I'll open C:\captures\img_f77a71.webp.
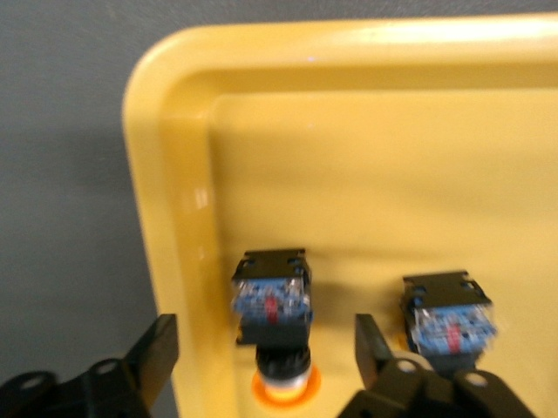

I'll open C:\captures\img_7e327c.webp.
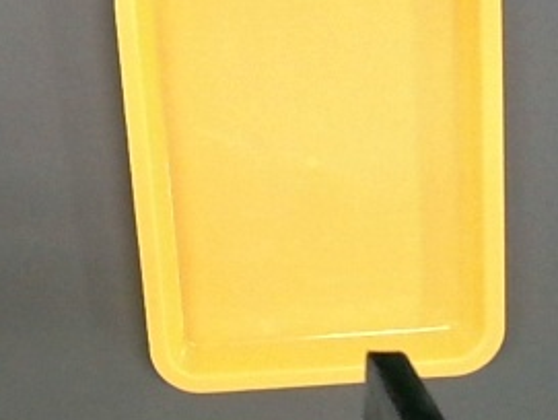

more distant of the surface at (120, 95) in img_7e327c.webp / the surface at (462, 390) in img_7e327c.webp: the surface at (462, 390) in img_7e327c.webp
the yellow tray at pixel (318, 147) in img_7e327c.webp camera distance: 0.60 m
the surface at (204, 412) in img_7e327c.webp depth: 0.67 m
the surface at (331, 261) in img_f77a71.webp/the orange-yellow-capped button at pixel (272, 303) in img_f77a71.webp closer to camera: the orange-yellow-capped button at pixel (272, 303) in img_f77a71.webp
